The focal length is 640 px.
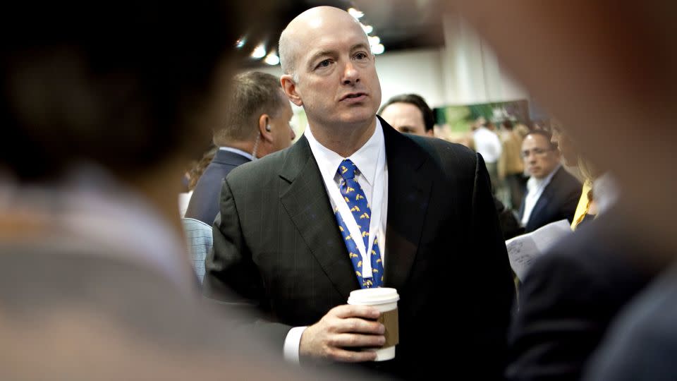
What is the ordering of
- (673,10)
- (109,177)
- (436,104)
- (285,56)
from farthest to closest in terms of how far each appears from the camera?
(436,104) > (285,56) > (109,177) > (673,10)

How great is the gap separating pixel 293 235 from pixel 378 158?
15.7 inches

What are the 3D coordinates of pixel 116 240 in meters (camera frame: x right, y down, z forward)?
(-0.18, 0.04, 0.51)

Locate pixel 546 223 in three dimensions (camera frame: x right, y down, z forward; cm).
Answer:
(116, 18, 357)

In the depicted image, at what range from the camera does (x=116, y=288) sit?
0.48 m

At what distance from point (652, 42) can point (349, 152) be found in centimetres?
184

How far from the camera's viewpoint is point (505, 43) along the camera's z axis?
0.38m

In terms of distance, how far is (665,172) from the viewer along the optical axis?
47cm

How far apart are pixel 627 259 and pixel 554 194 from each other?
321 cm

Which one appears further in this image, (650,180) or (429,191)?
(429,191)

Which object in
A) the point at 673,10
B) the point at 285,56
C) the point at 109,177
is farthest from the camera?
the point at 285,56

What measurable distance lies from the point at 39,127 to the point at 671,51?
488 millimetres

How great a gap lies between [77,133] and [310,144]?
68.7 inches

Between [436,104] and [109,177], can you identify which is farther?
[436,104]

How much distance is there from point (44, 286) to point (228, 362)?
0.48 feet

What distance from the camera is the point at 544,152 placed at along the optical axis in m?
5.29

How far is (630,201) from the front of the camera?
50 centimetres

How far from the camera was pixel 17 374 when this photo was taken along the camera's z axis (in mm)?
439

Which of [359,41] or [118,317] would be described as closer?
[118,317]

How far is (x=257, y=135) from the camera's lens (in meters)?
3.14

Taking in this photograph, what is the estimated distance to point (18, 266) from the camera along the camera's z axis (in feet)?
1.56

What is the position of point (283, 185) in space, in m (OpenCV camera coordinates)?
(-0.19, -0.02, 2.20)

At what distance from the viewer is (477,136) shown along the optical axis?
23.5 feet
